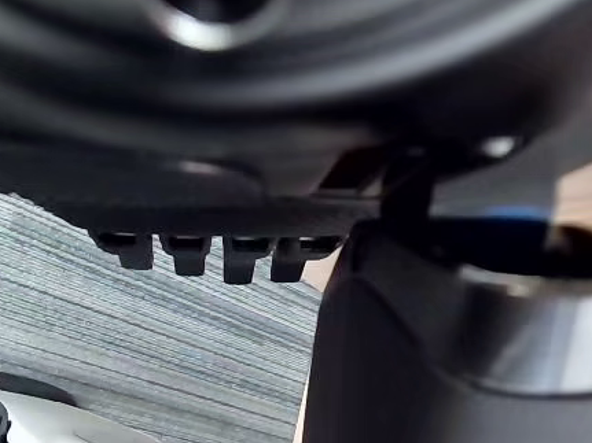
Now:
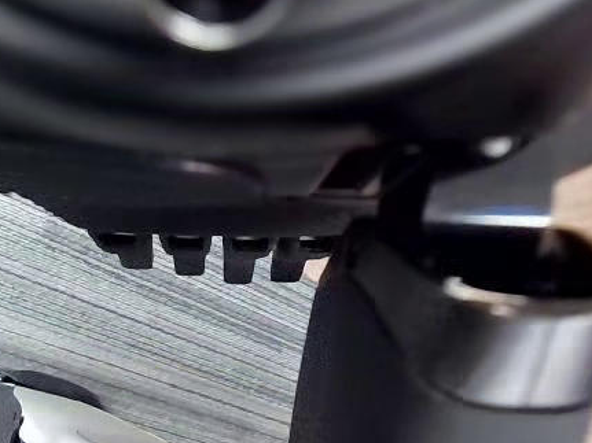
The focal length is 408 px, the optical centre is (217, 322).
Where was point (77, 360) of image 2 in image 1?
[51, 359]
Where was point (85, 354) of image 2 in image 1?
[60, 353]
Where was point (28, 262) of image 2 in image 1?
out of view
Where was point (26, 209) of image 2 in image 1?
out of view
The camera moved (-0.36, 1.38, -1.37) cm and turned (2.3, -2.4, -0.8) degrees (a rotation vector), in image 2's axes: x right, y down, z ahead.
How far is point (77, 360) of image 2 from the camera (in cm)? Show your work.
Same point in image 1: (51, 359)
Lens distortion: small
Corrected for the turn = (51, 359) rotated by (-2.3, 2.4, 0.8) degrees = (69, 373)
Parallax in y = 373 − 360 = 13 px
Pixels from centre = 373 − 322 = 51 px
Depth = (focal length × move down − pixels from centre × move ahead) / parallax = (408 × 1.38 − 51 × (-1.37)) / 13 = (563.04 − (-69.87)) / 13 = 632.91 / 13 = 48.7 cm
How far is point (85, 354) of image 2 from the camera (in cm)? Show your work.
Same point in image 1: (60, 353)
Lens distortion: small
Corrected for the turn = (60, 353) rotated by (-2.3, 2.4, 0.8) degrees = (78, 367)
Parallax in y = 367 − 354 = 13 px
Pixels from centre = 367 − 322 = 45 px
Depth = (focal length × move down − pixels from centre × move ahead) / parallax = (408 × 1.38 − 45 × (-1.37)) / 13 = (563.04 − (-61.65)) / 13 = 624.69 / 13 = 48.1 cm
